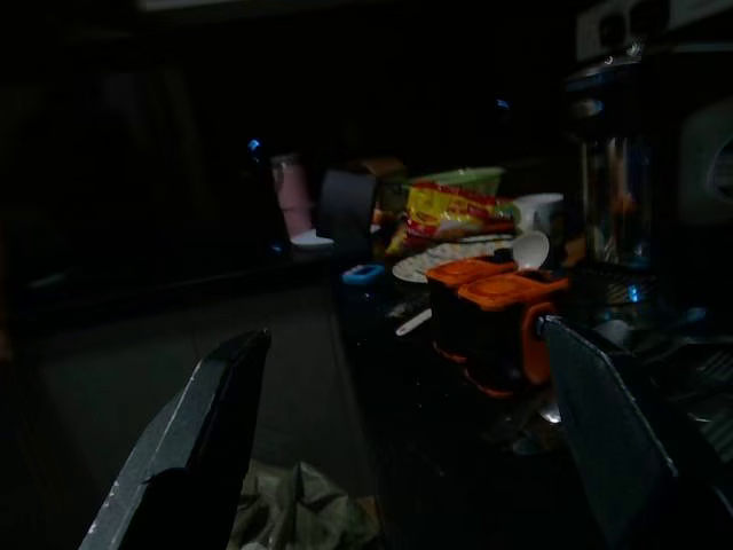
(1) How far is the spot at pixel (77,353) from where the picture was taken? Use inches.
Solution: It's roughly 36.0 inches from the lens.
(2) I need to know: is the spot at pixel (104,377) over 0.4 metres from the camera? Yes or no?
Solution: yes
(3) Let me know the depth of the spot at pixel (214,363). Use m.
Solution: The depth is 0.082 metres.
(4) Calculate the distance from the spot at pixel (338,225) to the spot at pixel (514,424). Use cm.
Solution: Close to 59.4 centimetres.
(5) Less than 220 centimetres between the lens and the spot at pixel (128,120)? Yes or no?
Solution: yes
